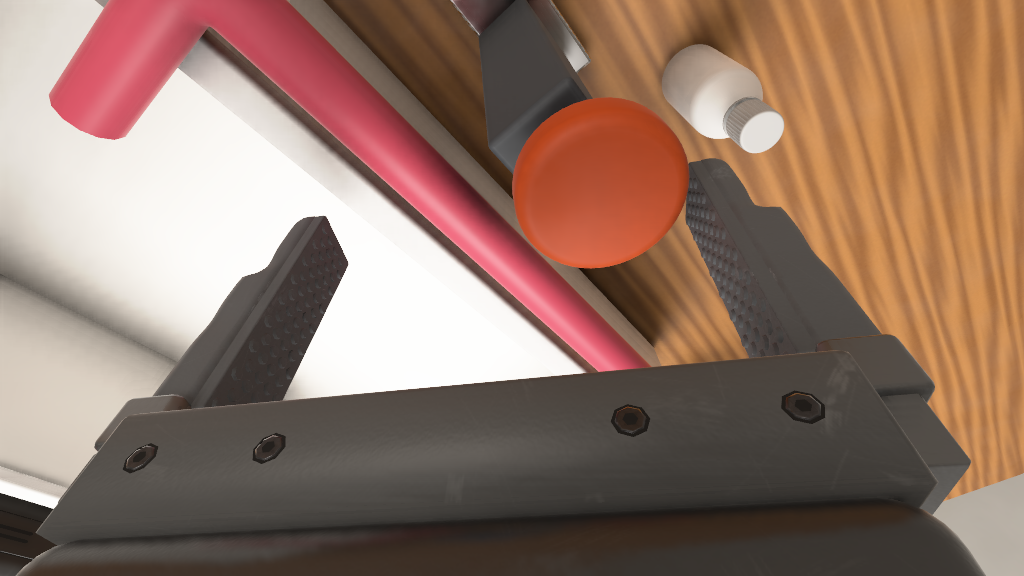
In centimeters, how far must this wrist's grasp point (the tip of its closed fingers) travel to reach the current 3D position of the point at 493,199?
14.3

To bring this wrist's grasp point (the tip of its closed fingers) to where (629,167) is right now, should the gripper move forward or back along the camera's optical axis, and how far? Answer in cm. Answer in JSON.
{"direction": "back", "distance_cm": 3.9}

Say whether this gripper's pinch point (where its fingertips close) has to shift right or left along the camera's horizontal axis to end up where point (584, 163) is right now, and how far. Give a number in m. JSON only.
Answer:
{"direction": "right", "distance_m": 0.019}

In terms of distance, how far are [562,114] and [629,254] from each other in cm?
4.1

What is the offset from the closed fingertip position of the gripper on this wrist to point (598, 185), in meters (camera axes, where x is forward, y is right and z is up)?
(-0.037, 0.023, 0.002)

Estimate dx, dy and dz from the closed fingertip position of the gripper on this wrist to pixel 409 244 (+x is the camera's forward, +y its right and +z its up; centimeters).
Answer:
(4.0, -3.8, -0.5)

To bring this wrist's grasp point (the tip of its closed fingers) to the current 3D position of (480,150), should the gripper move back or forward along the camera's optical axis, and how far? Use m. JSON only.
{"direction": "forward", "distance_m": 0.154}

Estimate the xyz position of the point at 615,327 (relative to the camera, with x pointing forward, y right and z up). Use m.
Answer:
(0.358, 0.076, -0.029)

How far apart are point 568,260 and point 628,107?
0.133ft

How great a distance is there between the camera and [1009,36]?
0.941 feet

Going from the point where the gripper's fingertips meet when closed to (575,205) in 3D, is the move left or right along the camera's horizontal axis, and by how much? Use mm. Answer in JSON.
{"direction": "right", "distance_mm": 18}

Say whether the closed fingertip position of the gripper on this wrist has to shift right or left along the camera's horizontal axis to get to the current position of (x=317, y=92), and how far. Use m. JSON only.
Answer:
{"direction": "left", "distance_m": 0.054}

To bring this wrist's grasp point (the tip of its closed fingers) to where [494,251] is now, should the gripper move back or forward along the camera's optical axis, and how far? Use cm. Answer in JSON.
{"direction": "forward", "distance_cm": 2.8}

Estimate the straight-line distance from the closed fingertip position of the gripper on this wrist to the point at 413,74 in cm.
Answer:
16.6

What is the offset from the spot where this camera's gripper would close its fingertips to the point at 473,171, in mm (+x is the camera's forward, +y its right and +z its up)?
(139, -21, 48)

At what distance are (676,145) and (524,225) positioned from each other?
4.0cm

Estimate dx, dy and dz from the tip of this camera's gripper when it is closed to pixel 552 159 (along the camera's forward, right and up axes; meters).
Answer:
(-0.042, 0.012, 0.007)

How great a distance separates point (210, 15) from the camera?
128 mm

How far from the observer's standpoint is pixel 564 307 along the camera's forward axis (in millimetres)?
202

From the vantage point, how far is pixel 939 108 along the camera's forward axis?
312mm
